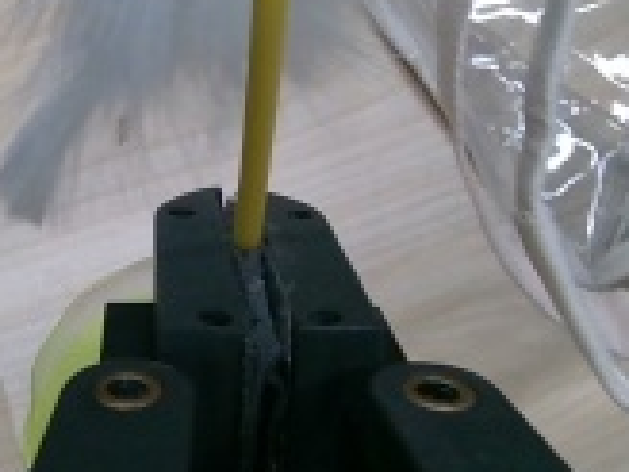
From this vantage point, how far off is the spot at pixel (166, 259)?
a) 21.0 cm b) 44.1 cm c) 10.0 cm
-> c
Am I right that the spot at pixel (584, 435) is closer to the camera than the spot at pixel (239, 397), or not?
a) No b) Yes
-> a
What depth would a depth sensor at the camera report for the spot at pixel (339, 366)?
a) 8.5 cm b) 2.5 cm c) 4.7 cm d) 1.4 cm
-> a
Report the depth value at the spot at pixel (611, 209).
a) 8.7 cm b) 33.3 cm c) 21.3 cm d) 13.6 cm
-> b
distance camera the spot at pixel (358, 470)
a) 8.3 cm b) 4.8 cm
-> a
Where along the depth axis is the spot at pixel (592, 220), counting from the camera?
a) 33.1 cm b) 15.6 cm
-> a
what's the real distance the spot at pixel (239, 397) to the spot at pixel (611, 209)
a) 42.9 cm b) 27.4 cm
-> b
